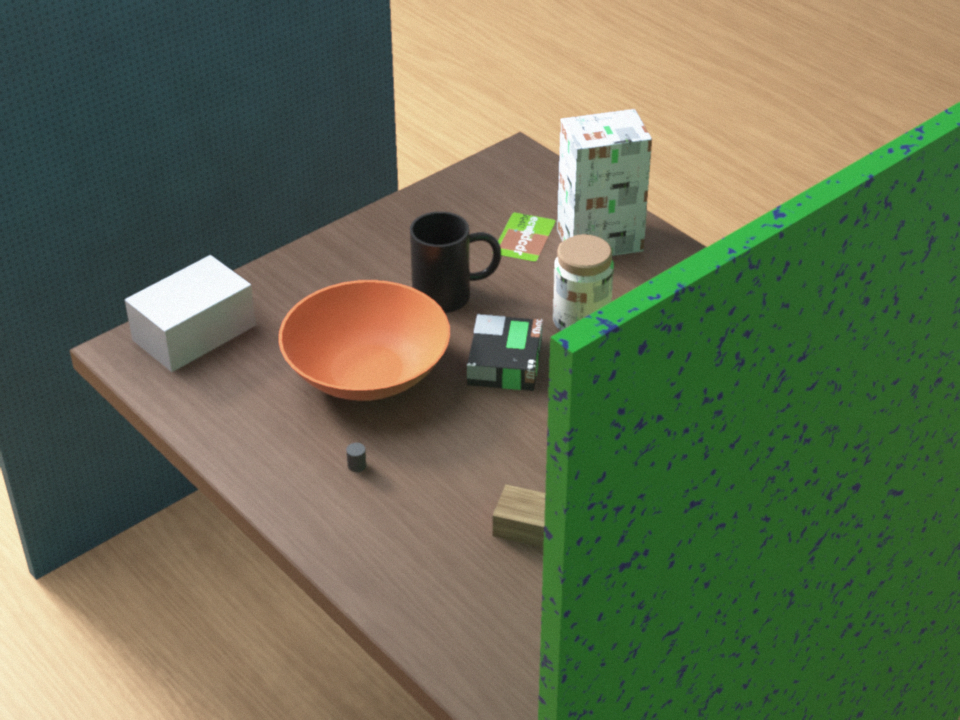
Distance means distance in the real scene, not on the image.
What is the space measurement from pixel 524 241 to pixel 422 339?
233 mm

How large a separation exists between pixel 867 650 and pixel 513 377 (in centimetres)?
45.4

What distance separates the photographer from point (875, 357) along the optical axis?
1.29 m

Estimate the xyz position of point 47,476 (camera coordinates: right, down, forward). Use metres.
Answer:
(-0.599, 0.161, 2.254)

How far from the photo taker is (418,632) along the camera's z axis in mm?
1483

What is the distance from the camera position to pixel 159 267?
7.208 feet

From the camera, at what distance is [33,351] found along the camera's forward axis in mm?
2124

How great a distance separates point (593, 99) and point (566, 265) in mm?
1641

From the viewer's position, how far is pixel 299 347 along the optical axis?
174.5 centimetres

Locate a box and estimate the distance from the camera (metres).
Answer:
(504, 352), 1.733 metres

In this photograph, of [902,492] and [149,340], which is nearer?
[902,492]

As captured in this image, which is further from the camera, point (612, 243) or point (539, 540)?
point (612, 243)

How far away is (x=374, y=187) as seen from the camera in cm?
240.1

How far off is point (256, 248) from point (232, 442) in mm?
677

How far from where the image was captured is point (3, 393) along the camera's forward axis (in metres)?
2.13

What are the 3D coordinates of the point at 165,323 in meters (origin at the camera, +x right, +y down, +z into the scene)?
(-0.333, -0.039, 1.726)

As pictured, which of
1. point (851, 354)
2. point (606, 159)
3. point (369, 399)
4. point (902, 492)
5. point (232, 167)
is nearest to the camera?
point (851, 354)

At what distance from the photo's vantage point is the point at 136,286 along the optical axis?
2187mm
